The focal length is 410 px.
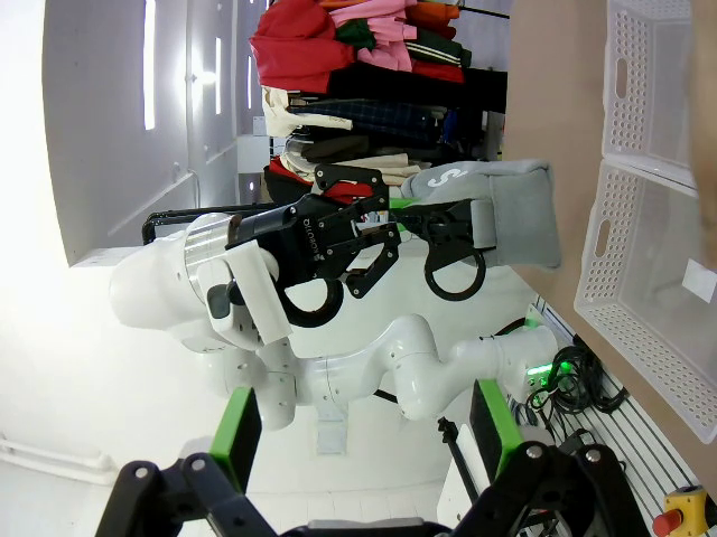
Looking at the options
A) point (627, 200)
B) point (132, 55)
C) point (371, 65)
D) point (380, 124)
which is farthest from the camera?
point (132, 55)

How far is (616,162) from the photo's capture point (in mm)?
402

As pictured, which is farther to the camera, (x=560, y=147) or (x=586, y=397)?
(x=586, y=397)

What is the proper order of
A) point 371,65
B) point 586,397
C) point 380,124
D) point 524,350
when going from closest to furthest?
point 586,397 → point 524,350 → point 371,65 → point 380,124

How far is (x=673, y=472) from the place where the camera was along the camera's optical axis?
1.547 feet

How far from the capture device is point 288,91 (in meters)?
1.655

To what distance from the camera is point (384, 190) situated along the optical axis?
1.146 ft

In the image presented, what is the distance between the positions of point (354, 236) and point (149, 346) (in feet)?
6.458

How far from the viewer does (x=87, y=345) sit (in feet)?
6.259

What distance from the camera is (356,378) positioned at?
0.823m

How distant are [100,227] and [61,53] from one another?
1082 millimetres

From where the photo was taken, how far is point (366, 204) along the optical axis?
1.149 feet

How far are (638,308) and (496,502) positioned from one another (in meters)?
0.519

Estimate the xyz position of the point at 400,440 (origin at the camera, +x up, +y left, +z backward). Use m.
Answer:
(-1.000, -0.242, -2.320)

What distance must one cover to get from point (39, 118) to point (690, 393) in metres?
2.365

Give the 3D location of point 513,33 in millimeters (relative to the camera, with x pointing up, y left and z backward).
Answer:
(520, -329, -722)

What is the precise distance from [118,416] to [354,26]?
250.7 cm

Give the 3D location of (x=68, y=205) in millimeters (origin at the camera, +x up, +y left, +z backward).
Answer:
(370, 1543, -1744)

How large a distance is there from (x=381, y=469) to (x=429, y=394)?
191.4 centimetres

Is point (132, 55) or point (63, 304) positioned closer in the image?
point (63, 304)

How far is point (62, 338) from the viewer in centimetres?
187.9

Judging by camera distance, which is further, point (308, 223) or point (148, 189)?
point (148, 189)

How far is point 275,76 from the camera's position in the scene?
1.625 meters
